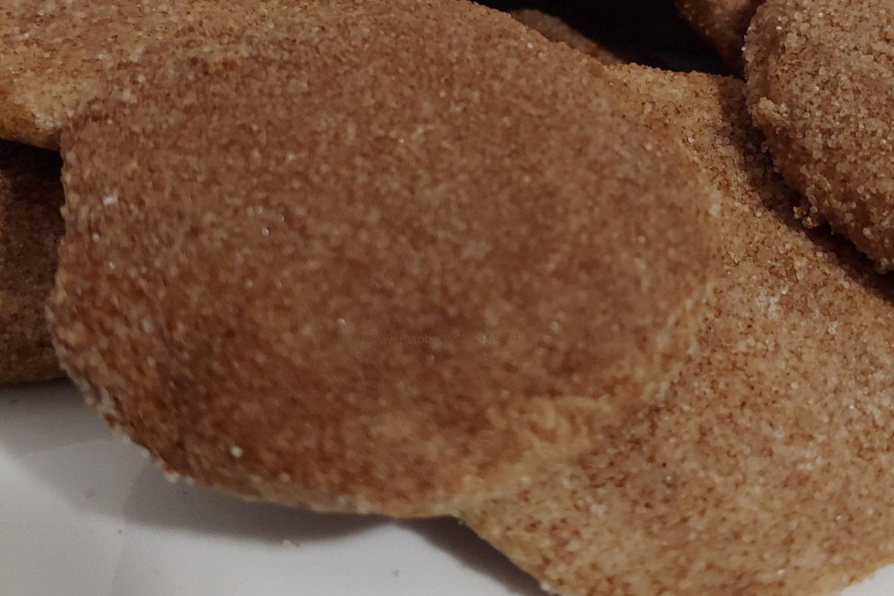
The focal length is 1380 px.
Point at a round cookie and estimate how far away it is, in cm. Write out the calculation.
Pixel: (374, 261)
Endpoints: (58, 278), (713, 244)
Size in the image = √((713 − 58)² + (278 − 244)²) = 656 px
Actual size ≈ 7.2 cm
Depth = focal length × actual size ÷ size in the image = 1380 × 7.2 ÷ 656 = 15.1 cm
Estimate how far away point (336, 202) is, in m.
0.155
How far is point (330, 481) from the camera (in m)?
0.141
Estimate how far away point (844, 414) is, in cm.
16.8
